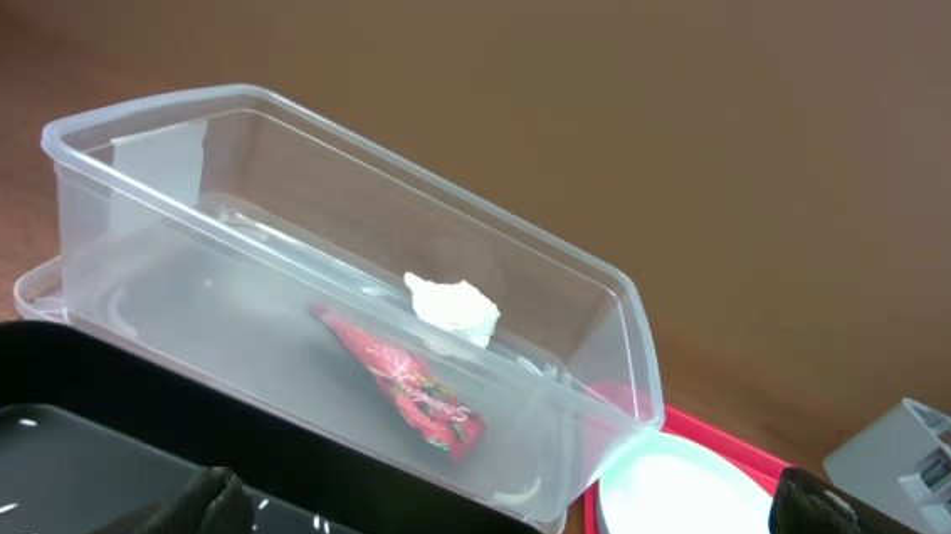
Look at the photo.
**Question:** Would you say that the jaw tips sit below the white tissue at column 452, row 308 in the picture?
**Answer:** Yes.

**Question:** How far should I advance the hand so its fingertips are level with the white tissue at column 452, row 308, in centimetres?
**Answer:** Along where the gripper points, the separation between its tips and the white tissue at column 452, row 308 is 26.6cm.

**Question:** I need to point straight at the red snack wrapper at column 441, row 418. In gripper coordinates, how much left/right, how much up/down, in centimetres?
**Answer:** In the gripper frame, pointing the fingers straight at the red snack wrapper at column 441, row 418 calls for a shift of 3.7cm left and 10.5cm down.

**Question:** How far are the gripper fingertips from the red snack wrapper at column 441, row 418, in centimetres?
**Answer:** The distance from the fingertips to the red snack wrapper at column 441, row 418 is 19.2cm.

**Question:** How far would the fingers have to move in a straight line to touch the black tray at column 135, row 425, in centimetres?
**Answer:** Distance from the claw tips to the black tray at column 135, row 425 is estimated at 22.7cm.

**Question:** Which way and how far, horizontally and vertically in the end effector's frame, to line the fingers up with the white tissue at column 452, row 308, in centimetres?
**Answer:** The in-plane displacement from the gripper axis to the white tissue at column 452, row 308 amounts to 4.1cm left and 9.6cm down.

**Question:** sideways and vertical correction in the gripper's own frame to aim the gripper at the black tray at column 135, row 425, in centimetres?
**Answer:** Aligning the claw with the black tray at column 135, row 425 in the gripper's frame takes 17.1cm left and 8.5cm down.

